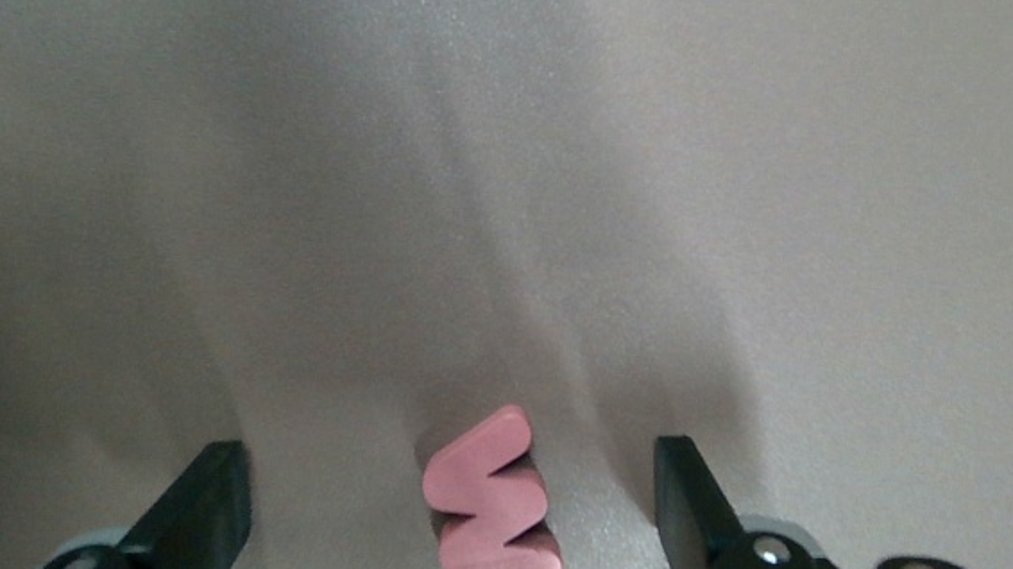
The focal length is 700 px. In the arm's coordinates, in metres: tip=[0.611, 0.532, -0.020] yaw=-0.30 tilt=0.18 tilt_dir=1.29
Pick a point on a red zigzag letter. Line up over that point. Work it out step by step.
Red zigzag letter: at (489, 550)
Where the gripper would land: (454, 448)
Offset right in the picture ≈ 0.009 m
Offset up in the picture ≈ -0.012 m
Picture right, in the arm's axes = (cos(yaw), sin(yaw)) = (cos(-0.30), sin(-0.30)) = (0.955, -0.296)
Picture up, in the arm's axes = (-sin(yaw), cos(yaw)) = (0.296, 0.955)
Move = offset right × picture right + offset up × picture up = 0.009 × (0.955, -0.296) + (-0.012) × (0.296, 0.955) = (0.005, -0.014) m
Goal = tip + move = (0.611, 0.532) + (0.005, -0.014) = (0.616, 0.518) m
Length of the move = √(0.005² + (-0.014)²) = 0.015 m
Lined up before the move (within 0.02 m)? 0.015 < 0.02, so yes
